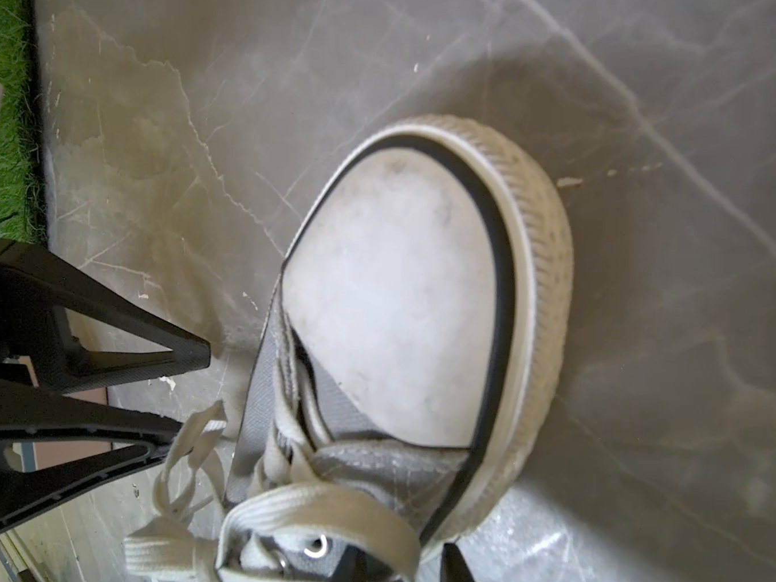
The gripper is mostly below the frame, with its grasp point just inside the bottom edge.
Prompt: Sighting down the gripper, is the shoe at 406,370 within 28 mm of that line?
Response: No.

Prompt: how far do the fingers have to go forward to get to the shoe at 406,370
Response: ~0.8 cm.

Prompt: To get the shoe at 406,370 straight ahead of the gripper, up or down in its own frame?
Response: Up.

